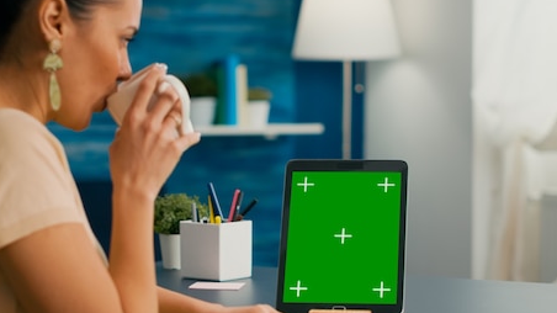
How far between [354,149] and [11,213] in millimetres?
3831

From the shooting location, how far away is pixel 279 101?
5.00 m

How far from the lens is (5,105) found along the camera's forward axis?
1527 millimetres

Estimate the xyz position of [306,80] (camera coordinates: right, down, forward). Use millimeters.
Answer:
(109, -298, 5026)

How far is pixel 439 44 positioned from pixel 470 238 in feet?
2.34

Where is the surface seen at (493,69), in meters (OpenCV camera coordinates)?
(0.74, -0.30, 4.40)

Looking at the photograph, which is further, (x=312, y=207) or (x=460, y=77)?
(x=460, y=77)

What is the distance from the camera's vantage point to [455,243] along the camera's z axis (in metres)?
4.65

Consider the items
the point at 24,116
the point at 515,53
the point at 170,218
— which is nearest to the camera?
the point at 24,116

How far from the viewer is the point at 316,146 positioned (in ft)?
16.7

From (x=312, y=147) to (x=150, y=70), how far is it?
11.2 feet

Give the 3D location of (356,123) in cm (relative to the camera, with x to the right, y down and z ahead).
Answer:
(32, -13, 515)

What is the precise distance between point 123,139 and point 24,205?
0.23 meters

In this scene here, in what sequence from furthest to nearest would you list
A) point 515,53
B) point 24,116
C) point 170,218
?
point 515,53 > point 170,218 > point 24,116

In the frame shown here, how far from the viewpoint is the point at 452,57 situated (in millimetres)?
4619

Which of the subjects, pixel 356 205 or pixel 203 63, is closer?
pixel 356 205

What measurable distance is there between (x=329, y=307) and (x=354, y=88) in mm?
3168

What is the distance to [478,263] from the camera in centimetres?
456

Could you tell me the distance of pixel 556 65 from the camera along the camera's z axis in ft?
13.7

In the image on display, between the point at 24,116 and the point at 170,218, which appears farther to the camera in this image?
the point at 170,218

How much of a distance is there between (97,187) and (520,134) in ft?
5.11

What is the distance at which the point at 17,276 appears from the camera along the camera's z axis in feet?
4.51

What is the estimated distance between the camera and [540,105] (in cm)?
424
